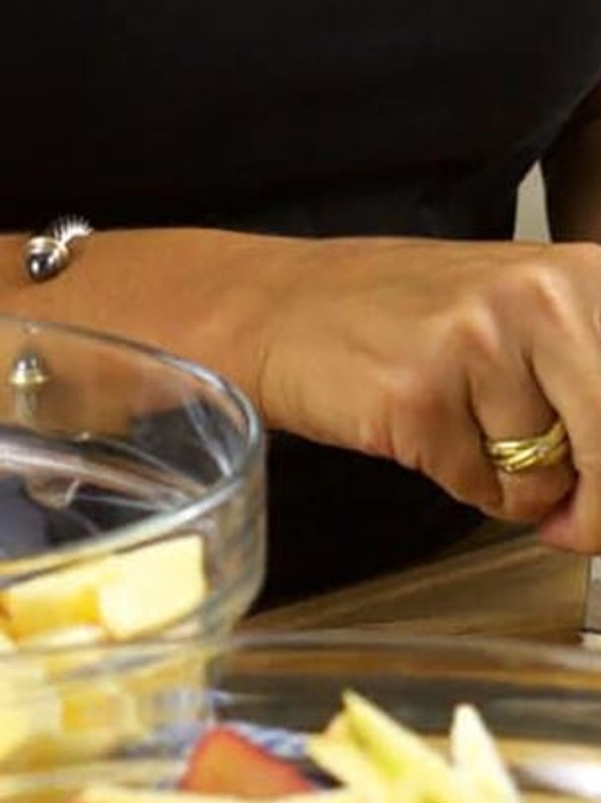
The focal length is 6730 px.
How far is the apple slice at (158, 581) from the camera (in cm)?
143.7
